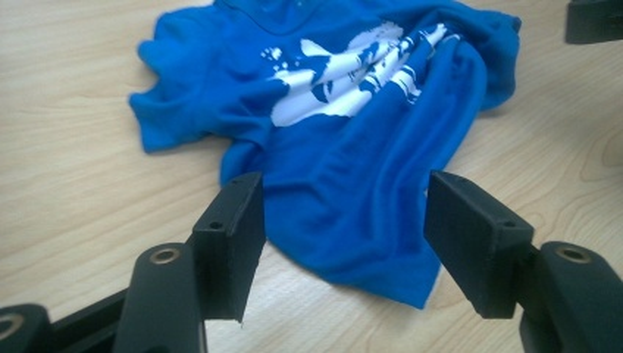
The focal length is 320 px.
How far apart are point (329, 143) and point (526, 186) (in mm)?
138

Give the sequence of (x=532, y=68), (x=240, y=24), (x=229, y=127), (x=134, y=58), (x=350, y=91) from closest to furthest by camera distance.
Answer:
(x=229, y=127) < (x=350, y=91) < (x=134, y=58) < (x=240, y=24) < (x=532, y=68)

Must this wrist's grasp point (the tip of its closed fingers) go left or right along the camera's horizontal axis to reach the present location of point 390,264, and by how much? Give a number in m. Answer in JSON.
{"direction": "right", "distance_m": 0.029}

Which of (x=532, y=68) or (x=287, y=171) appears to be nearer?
(x=287, y=171)

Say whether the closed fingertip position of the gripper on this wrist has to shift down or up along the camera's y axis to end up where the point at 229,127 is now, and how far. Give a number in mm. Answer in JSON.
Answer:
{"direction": "up", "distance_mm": 35}

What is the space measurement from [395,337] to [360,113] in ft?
0.424

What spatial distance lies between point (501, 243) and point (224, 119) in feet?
0.510

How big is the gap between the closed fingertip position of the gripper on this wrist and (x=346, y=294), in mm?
75

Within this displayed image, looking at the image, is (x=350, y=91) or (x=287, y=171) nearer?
(x=287, y=171)

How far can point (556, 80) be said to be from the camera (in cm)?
29.0

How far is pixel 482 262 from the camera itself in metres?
0.074

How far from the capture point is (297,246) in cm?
16.9

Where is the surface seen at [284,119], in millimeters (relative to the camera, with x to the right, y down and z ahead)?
(-17, -38, 214)

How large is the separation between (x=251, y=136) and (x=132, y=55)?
0.143m

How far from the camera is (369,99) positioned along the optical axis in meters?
0.220

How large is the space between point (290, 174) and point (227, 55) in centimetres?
10.3

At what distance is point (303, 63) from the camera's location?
226mm

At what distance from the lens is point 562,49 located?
32.2cm

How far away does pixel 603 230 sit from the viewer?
202 mm

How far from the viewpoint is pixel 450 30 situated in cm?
24.9

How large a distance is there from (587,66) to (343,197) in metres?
0.307

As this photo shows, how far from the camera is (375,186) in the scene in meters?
0.179

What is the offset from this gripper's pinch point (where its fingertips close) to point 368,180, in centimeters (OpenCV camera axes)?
(2.4, -0.4, 7.6)

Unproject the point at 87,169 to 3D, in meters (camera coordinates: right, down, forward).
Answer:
(-0.132, -0.004, 0.187)

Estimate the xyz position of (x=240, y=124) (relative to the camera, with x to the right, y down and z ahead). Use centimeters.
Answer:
(-4.1, -3.0, 18.7)

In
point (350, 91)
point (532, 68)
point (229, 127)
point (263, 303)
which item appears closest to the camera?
point (263, 303)

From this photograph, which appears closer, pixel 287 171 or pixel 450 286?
pixel 450 286
